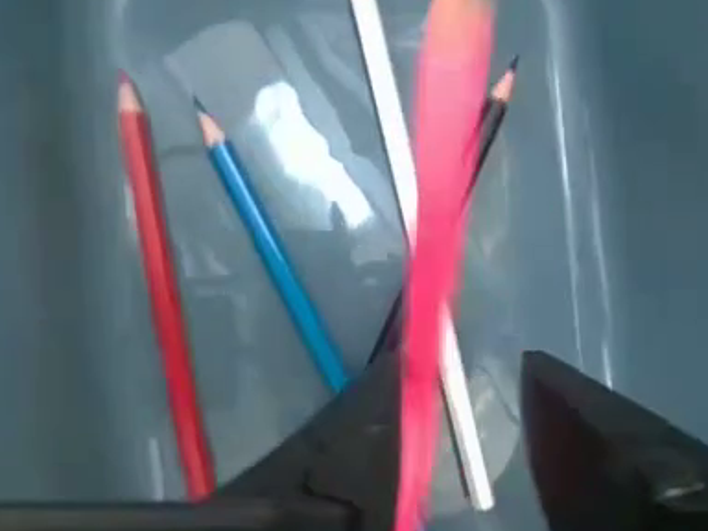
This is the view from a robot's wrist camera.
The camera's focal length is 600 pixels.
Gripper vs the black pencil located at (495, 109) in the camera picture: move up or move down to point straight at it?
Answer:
Up
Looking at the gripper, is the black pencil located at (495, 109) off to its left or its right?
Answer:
Right
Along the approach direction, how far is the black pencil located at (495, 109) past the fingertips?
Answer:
About 3.9 in
